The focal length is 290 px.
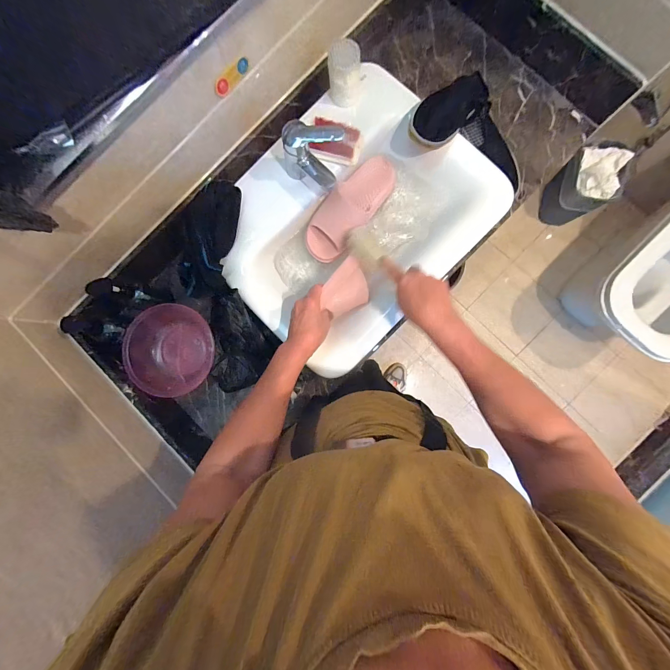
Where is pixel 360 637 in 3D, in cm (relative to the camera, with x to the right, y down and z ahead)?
(1.2, 14.4, 13.9)

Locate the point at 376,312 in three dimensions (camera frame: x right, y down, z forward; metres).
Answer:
(0.079, -0.042, 0.553)

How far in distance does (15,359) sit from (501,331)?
1375mm

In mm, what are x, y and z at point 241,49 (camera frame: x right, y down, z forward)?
(-141, -430, 440)

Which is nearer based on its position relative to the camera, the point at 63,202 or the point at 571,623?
the point at 571,623

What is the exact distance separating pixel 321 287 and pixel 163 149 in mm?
331

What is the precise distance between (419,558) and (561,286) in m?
1.29

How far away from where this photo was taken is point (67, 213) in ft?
1.41

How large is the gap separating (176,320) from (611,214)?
1.47 meters

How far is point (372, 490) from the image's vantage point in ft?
0.73

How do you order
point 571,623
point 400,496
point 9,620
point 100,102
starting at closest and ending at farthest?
point 571,623, point 400,496, point 9,620, point 100,102

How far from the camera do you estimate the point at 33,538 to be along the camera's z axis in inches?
12.05

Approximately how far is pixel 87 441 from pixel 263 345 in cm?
29.6

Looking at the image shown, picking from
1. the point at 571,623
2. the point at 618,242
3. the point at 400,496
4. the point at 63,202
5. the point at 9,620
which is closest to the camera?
the point at 571,623

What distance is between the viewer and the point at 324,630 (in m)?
0.14

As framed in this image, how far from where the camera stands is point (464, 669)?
0.417ft

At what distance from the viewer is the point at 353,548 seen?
0.18 m

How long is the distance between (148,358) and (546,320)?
1337 mm

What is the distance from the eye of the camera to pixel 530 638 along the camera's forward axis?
142mm

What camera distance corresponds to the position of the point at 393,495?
21.7cm

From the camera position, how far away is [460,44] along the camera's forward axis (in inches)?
24.29

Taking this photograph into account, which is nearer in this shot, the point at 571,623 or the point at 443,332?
the point at 571,623

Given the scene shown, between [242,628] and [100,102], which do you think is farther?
[100,102]
